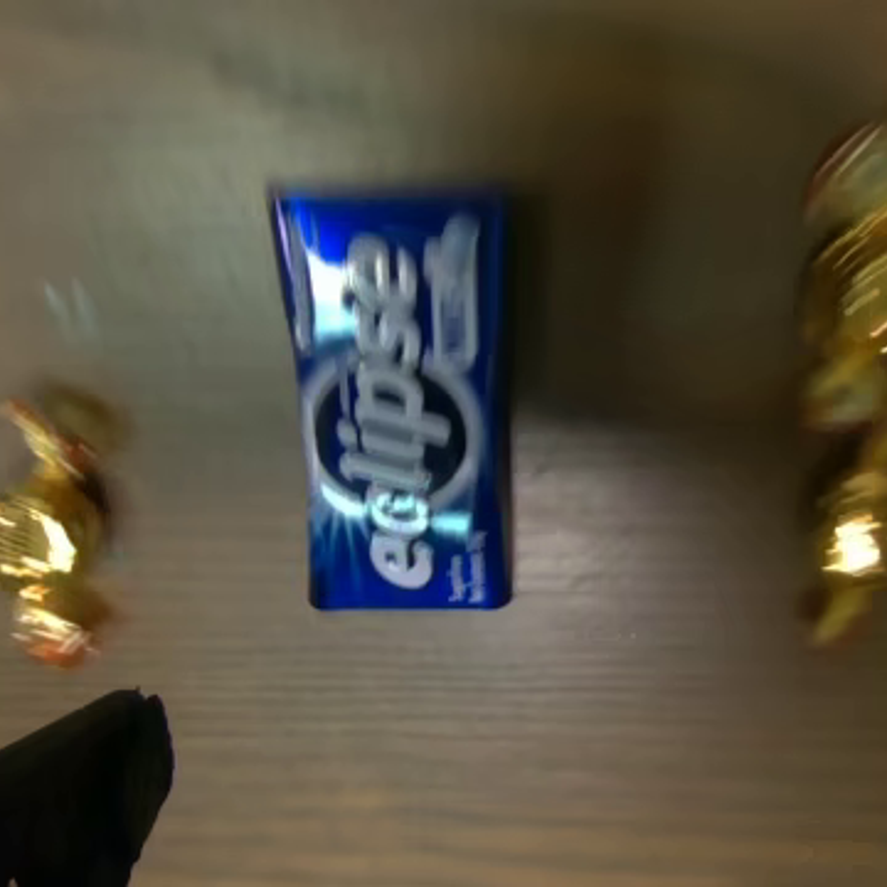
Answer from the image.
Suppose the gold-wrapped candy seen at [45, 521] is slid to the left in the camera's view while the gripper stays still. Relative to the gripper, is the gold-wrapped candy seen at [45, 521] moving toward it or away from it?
away from it
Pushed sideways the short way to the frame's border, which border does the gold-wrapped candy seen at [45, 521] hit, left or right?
left
